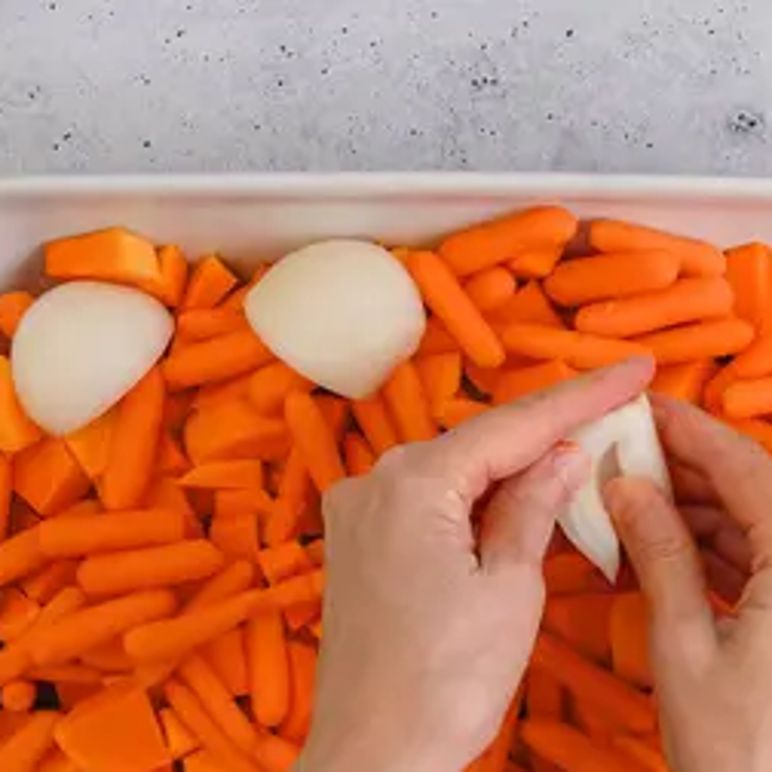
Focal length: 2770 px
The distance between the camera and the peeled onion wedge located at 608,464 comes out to 80 cm.
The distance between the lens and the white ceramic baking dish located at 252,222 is 84 cm.
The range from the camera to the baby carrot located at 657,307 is 83 cm.
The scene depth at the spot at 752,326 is 84 cm.
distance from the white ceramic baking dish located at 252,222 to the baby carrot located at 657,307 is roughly 13 cm
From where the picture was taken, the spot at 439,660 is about 75 cm away.
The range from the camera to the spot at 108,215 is 84 cm.
